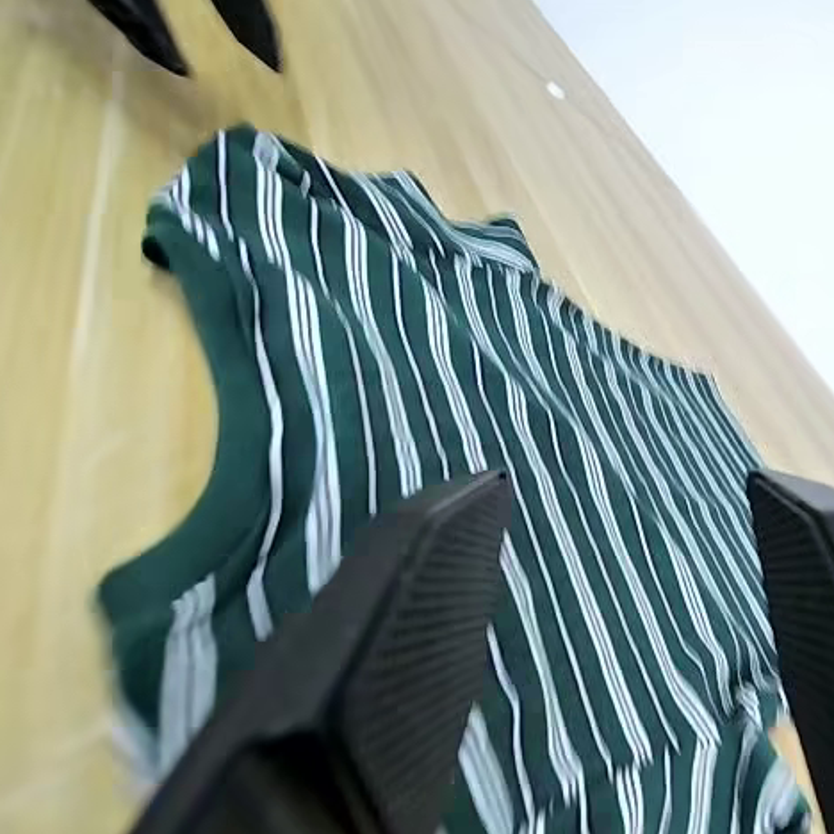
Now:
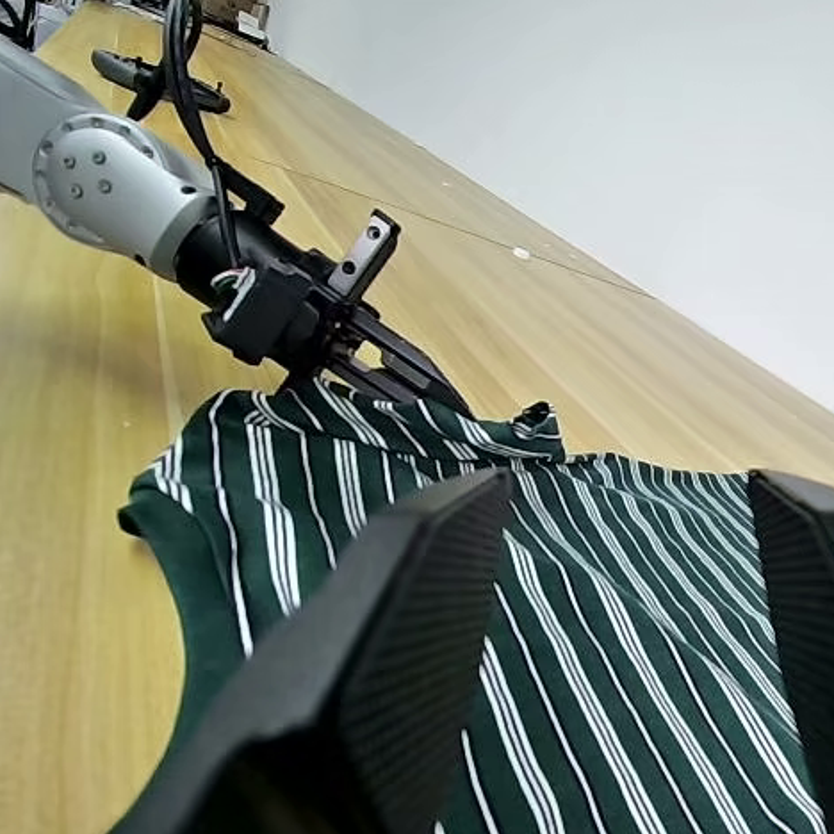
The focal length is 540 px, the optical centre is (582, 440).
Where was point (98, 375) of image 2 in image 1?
[41, 43]
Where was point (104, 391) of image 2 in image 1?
[42, 61]
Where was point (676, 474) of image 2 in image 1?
[651, 360]
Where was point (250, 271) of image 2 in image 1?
out of view
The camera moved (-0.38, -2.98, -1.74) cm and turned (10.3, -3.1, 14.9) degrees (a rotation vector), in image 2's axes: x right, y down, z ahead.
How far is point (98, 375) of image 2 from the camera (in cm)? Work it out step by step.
In image 1: (41, 43)
Lens distortion: too large to triangulate
Estimated depth ~ 26.8 cm
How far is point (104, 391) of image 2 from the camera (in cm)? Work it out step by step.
In image 1: (42, 61)
Lens distortion: too large to triangulate
Estimated depth ~ 26.1 cm
